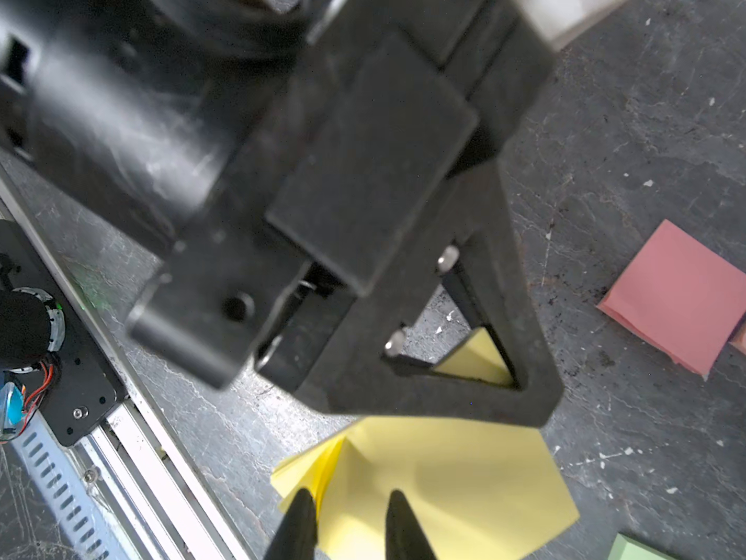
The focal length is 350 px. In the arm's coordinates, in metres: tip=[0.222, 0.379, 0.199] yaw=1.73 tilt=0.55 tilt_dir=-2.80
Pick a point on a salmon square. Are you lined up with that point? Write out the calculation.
Salmon square: pixel (681, 296)
Where the gripper would land: (383, 393)
Gap right in the picture ~ 0.215 m
Gap up in the picture ~ 0.069 m
Picture right, in the arm's axes = (cos(yaw), sin(yaw)) = (cos(1.73), sin(1.73)) = (-0.159, 0.987)
Picture up, in the arm's axes = (-sin(yaw), cos(yaw)) = (-0.987, -0.159)
Move = gap right * picture right + gap up * picture up = 0.215 * (-0.159, 0.987) + 0.069 * (-0.987, -0.159) = (-0.102, 0.201) m
Goal = tip + move = (0.222, 0.379) + (-0.102, 0.201) = (0.120, 0.580) m
Length of the move = sqrt((-0.102)**2 + 0.201**2) = 0.225 m
Lined up (within 0.02 m)? 0.225 >= 0.02, so no
